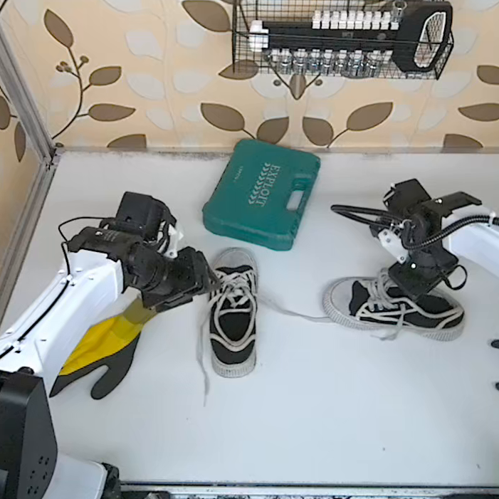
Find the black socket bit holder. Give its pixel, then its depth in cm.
(413, 37), 85.6 cm
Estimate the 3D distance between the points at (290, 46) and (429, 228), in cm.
38.6
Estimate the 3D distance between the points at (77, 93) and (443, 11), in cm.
76.3
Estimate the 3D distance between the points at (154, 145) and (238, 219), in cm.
34.5
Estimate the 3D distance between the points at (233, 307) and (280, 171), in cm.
34.3
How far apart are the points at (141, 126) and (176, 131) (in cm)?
8.2
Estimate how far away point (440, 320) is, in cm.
89.0
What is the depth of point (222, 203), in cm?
108.3
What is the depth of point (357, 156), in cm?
122.7
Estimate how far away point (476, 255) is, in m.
0.641
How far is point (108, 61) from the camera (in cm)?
108.3
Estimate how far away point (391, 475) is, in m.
0.781
